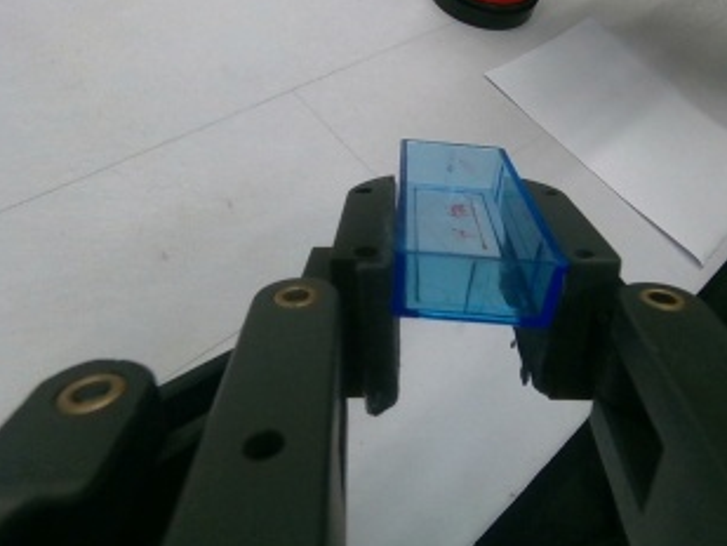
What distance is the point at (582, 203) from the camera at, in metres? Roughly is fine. Its depth is about 0.24 m.
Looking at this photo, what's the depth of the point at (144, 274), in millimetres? I'd estimate 194 mm.
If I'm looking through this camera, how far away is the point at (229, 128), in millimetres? Estimated at 234 mm.
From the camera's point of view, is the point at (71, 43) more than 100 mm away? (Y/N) Y
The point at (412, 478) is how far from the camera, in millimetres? I'd say 168 mm.
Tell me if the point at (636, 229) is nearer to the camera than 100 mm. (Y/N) N
